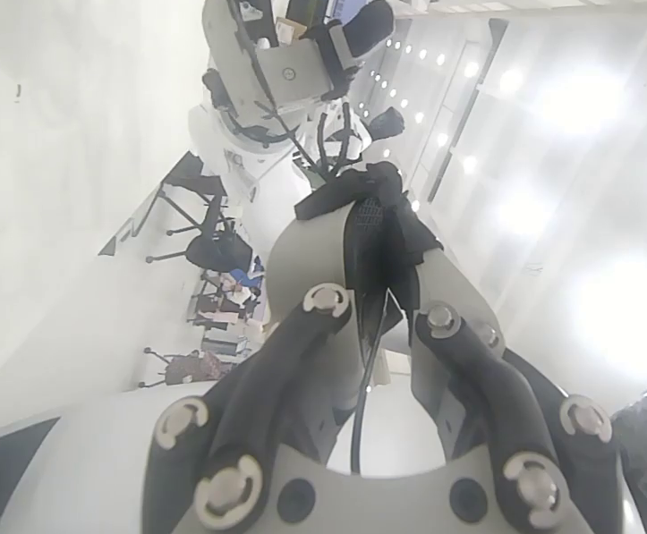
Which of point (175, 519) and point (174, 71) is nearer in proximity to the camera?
point (175, 519)

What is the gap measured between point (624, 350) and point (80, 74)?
443.8 cm

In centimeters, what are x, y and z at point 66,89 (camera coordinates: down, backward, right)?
(-14.1, -33.3, -19.3)

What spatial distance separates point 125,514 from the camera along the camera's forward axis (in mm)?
401

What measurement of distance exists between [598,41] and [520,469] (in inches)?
211.30

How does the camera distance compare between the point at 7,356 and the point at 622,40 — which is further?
the point at 622,40

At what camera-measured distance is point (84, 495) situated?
16.00 inches

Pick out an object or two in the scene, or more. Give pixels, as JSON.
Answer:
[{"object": "black strap", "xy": [360, 404]}]

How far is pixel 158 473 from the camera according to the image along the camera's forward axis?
3.00 inches

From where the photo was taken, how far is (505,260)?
503.6cm

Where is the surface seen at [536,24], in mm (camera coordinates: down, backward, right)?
(-3226, -4513, 2828)

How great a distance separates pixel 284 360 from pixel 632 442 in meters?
0.669

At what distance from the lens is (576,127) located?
12.973 feet

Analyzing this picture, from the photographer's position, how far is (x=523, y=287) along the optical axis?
4.718 m

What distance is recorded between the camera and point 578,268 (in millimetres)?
3950

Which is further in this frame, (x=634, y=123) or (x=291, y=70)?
(x=634, y=123)

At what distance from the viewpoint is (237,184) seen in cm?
42.4

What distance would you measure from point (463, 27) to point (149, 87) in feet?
22.299
